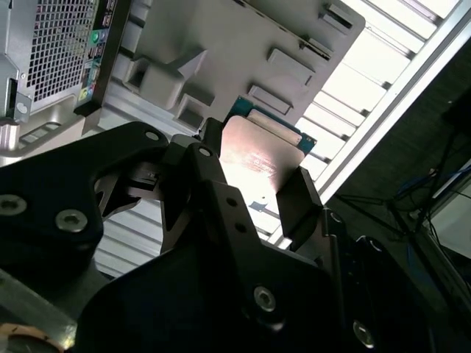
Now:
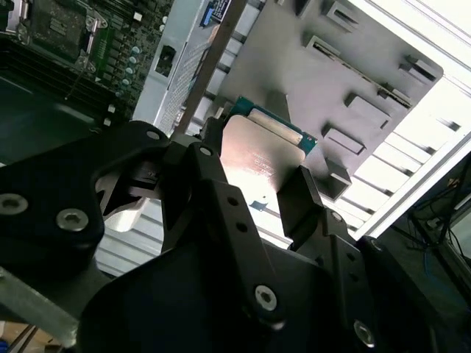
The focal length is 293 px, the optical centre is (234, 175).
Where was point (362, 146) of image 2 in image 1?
[289, 106]
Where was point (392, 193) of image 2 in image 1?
[330, 160]
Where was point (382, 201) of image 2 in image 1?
[320, 169]
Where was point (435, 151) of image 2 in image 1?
[369, 112]
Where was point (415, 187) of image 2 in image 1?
[352, 152]
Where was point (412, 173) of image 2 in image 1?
[348, 138]
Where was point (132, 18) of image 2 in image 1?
out of view
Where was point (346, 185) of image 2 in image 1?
hidden
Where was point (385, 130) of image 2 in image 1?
[310, 87]
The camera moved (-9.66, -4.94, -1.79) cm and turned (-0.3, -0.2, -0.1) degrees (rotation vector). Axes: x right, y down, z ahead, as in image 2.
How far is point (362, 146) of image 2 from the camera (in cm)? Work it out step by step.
In image 1: (289, 106)
Lens distortion: small
Without the rotation = (289, 106) rotated by (0.3, 0.2, 0.1) degrees = (290, 104)
Disparity in x = 290 - 362 = -72 px
Pixels from centre = 290 - 234 = 56 px
Depth = (focal length × move right - pixels from centre × move ahead) / disparity = (293 × (-9.66) - 56 × (-1.79)) / (-72) = (-2830.38 - (-100.24)) / (-72) = -2730.14 / (-72) = 37.9 cm
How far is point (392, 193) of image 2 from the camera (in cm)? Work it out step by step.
In image 1: (330, 160)
Lens distortion: small
Without the rotation = (330, 160) rotated by (0.3, 0.2, 0.1) degrees = (331, 159)
Disparity in x = 331 - 392 = -61 px
Pixels from centre = 331 - 234 = 97 px
Depth = (focal length × move right - pixels from centre × move ahead) / disparity = (293 × (-9.66) - 97 × (-1.79)) / (-61) = (-2830.38 - (-173.63)) / (-61) = -2656.75 / (-61) = 43.6 cm
